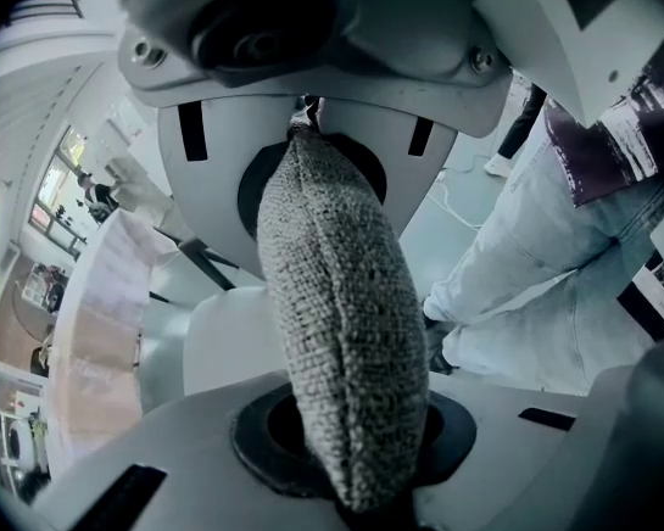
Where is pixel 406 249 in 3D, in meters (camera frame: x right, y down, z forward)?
(0.394, -0.089, 0.930)

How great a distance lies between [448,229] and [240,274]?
1.292 metres

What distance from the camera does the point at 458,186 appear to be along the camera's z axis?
1.028 m

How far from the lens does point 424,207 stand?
101.8 cm

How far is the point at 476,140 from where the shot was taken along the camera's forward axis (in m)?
1.232

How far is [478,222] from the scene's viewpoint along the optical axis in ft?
2.886

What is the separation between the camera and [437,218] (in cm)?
96.2

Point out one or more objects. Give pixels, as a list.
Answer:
- grey woven backrest fabric [341,324]

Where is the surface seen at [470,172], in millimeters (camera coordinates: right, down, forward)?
(1006, -698, 1063)

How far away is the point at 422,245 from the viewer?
91.5cm

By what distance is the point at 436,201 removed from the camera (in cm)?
101.7

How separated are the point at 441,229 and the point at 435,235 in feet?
0.196

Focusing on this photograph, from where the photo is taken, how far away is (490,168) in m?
1.013
